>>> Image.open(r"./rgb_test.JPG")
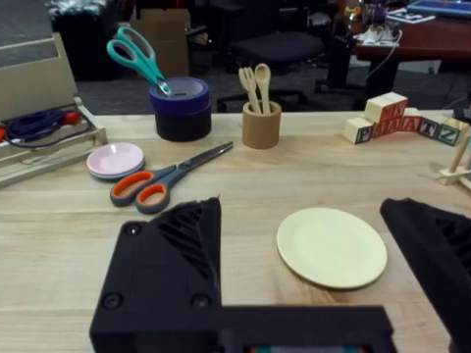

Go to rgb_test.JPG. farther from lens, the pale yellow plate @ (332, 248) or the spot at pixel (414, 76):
the spot at pixel (414, 76)
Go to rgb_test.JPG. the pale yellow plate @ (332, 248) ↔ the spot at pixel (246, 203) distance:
12.0 cm
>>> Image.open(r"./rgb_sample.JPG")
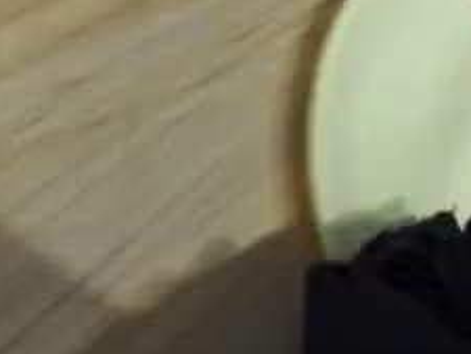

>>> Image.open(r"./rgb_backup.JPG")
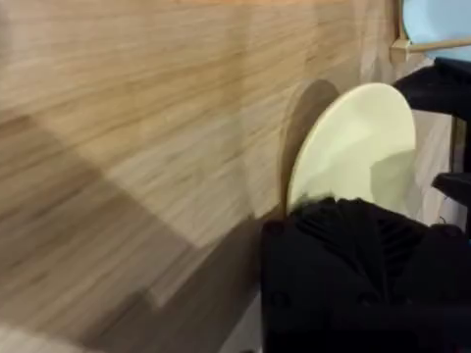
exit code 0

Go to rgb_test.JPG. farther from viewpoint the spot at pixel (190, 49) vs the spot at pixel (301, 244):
the spot at pixel (190, 49)
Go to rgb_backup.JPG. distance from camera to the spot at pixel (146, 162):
10.9 cm
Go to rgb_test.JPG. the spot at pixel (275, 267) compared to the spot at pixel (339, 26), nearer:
the spot at pixel (275, 267)
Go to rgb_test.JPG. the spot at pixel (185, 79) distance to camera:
60.5 cm
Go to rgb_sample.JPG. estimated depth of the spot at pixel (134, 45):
15.8 cm
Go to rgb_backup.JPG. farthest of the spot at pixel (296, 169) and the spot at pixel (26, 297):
the spot at pixel (296, 169)
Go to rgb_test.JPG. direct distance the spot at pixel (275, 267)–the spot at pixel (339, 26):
160.5 cm
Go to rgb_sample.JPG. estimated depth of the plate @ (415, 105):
22.4 cm
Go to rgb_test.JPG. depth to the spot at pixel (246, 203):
45.7 cm
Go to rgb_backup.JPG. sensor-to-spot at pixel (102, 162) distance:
9.7 cm
